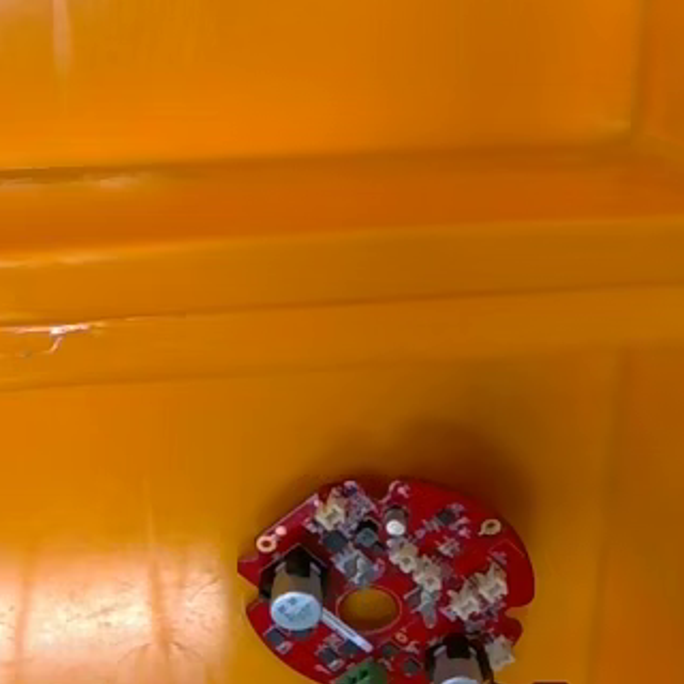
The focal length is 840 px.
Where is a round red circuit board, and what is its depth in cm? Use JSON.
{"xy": [434, 563], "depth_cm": 26.1}
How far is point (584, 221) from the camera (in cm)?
17.3
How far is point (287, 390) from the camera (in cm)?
25.0
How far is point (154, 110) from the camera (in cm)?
22.0
